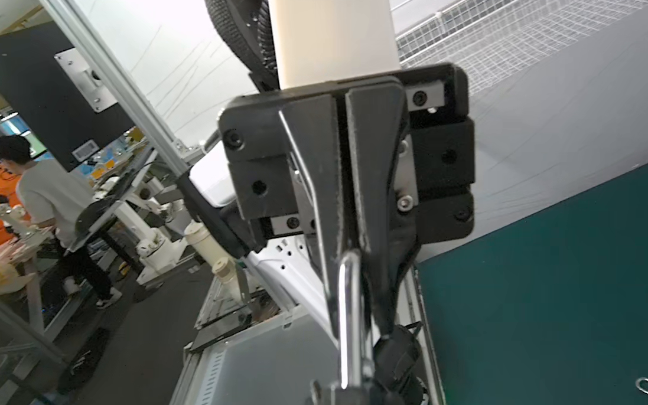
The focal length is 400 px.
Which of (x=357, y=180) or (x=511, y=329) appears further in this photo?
(x=511, y=329)

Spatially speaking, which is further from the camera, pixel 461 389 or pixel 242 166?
pixel 461 389

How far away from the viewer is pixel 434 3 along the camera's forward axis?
24.75 inches

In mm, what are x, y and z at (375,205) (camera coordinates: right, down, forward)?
(15, 1, 111)

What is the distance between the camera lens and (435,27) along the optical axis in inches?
24.90

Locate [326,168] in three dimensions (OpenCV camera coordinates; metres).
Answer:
(0.002, -0.010, 0.121)

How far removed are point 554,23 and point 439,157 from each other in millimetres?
611

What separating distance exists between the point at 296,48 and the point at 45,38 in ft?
2.624

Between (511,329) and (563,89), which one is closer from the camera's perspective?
(511,329)

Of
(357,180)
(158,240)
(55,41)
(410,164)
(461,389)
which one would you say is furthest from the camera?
(158,240)

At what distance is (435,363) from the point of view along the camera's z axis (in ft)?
2.069

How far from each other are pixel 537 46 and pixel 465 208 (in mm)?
602

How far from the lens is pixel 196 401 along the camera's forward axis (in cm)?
86.3

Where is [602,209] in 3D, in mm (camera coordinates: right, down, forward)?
(499, 12, 675)

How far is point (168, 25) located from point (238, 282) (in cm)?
57.4

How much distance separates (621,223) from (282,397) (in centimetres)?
65.7

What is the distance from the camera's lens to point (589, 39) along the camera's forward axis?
0.638 metres

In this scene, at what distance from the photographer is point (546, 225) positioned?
2.360 ft

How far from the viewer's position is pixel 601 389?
47.7 cm

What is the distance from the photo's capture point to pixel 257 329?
0.939 m

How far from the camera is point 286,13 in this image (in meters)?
0.144

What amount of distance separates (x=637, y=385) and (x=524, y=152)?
1.342ft

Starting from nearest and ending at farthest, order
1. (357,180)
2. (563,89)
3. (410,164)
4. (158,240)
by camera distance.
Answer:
(357,180) → (410,164) → (563,89) → (158,240)
